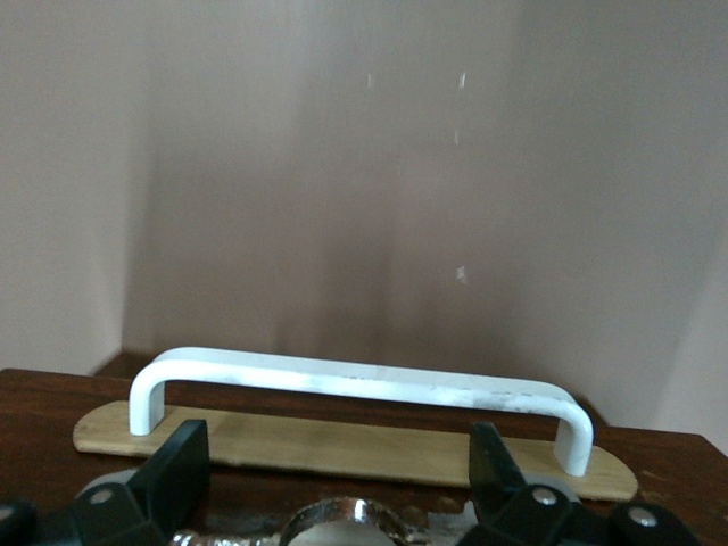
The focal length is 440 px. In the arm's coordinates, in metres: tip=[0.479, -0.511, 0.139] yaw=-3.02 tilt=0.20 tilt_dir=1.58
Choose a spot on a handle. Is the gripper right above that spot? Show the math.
Handle: pixel (364, 386)
Where the gripper would land: (356, 307)
Gap right in the picture ≈ 0.010 m
Gap up in the picture ≈ 0.022 m, ignoring height (the point only appears below the landing spot because of the viewpoint)
Picture right, in the arm's axes = (cos(yaw), sin(yaw)) = (cos(-3.02), sin(-3.02)) = (-0.993, -0.121)
Picture up, in the arm's axes = (-sin(yaw), cos(yaw)) = (0.121, -0.993)
Move = gap right * picture right + gap up * picture up = 0.010 * (-0.993, -0.121) + 0.022 * (0.121, -0.993) = (-0.007, -0.023) m
New position = tip + move = (0.479, -0.511) + (-0.007, -0.023) = (0.472, -0.534) m
Distance to move = sqrt((-0.007)^2 + (-0.023)^2) = 0.024 m
Lined up (within 0.02 m)? 0.024 >= 0.02, so no
